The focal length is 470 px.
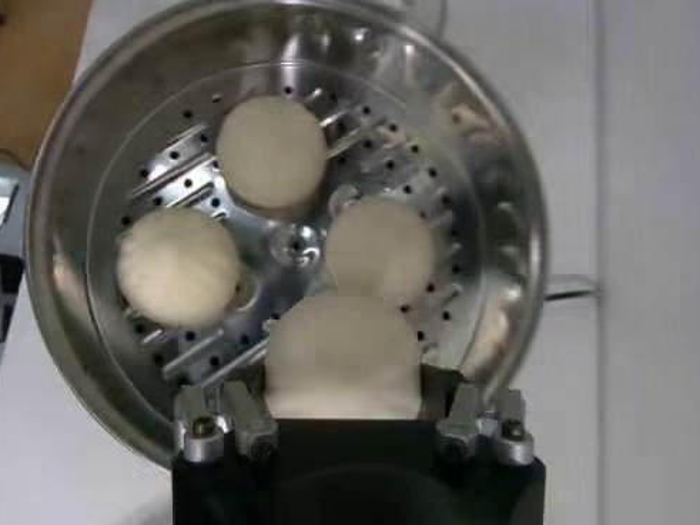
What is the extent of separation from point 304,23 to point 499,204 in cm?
17.5

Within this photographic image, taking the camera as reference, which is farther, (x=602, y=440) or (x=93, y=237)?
(x=602, y=440)

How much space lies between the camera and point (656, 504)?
1.403ft

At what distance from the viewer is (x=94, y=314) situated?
0.28m

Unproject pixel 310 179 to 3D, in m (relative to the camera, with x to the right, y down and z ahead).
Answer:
(-0.028, -0.056, 0.316)

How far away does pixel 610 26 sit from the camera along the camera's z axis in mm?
594

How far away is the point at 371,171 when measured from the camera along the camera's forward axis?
1.121 feet

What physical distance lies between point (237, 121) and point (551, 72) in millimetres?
447

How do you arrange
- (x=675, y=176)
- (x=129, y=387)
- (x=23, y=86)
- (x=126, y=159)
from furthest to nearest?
(x=23, y=86) → (x=675, y=176) → (x=126, y=159) → (x=129, y=387)

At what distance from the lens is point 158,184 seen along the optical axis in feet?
1.06

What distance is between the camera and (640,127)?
52.2cm

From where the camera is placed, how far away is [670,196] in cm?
47.0

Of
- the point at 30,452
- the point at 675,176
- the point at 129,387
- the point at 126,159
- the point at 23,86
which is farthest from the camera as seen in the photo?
the point at 23,86

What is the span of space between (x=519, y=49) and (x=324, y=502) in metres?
0.60

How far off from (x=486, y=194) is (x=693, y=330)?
0.25 m

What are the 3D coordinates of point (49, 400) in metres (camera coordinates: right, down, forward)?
(-0.280, 0.128, 0.413)

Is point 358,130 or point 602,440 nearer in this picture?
point 358,130

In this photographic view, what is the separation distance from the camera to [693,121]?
0.46 metres

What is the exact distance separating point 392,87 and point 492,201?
10.9 centimetres

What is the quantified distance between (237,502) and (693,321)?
1.452ft

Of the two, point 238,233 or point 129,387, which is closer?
point 129,387

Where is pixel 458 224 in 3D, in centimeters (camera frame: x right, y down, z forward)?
(7.5, -2.6, 33.2)

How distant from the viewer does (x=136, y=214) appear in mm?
316
